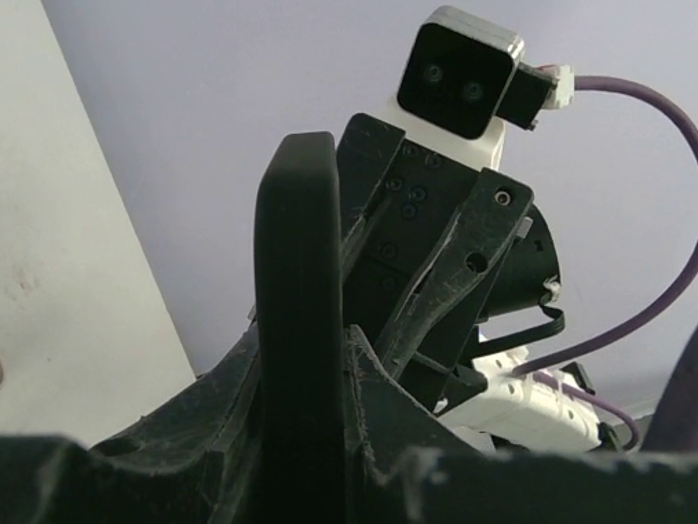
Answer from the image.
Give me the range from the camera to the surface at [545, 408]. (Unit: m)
about 0.438 metres
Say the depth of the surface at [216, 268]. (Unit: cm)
about 80.9 centimetres
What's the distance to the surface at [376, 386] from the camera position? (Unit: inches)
about 3.9 inches
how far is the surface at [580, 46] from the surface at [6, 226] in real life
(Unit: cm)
about 69.5 centimetres
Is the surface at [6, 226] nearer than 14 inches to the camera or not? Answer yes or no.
no
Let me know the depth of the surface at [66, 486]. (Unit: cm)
about 3.2 centimetres
